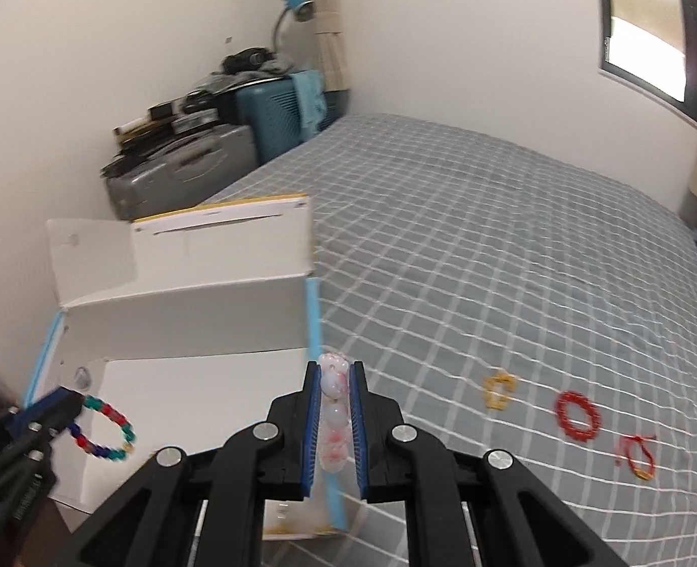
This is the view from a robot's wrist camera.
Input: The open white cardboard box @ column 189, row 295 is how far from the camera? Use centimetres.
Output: ~29.0 cm
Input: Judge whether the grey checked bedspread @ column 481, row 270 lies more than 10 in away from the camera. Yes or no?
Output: yes
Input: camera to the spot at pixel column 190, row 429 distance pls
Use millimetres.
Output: ~289 mm
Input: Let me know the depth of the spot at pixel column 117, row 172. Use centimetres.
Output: ~62.9 cm
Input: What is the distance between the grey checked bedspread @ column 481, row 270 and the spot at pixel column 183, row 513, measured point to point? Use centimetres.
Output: ~53.6 cm
